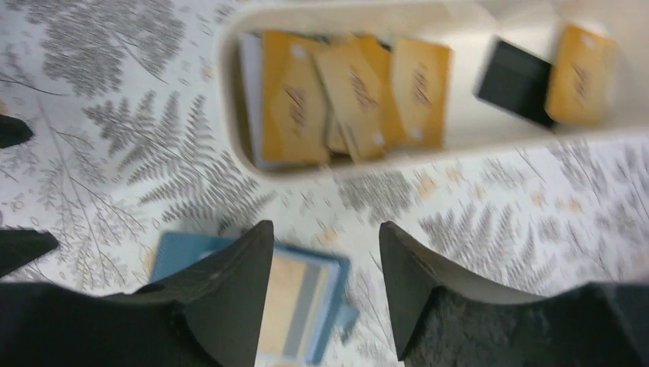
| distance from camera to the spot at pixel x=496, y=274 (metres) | 0.311 |
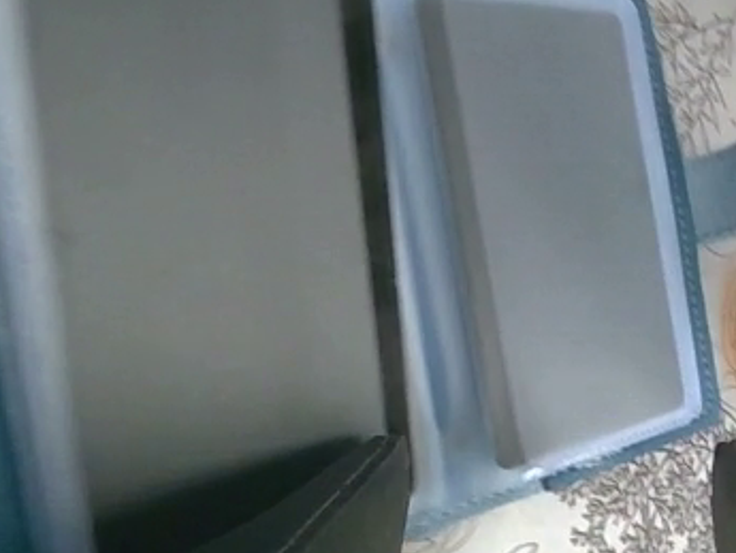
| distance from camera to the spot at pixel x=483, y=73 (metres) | 0.170 |
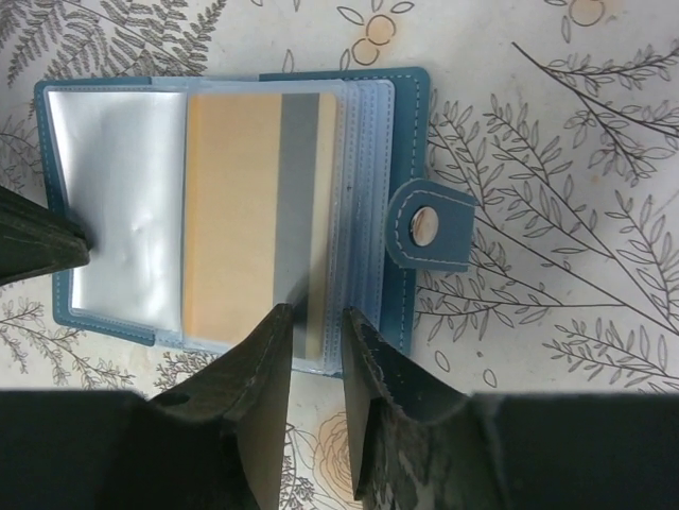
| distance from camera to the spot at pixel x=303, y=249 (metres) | 0.149 |
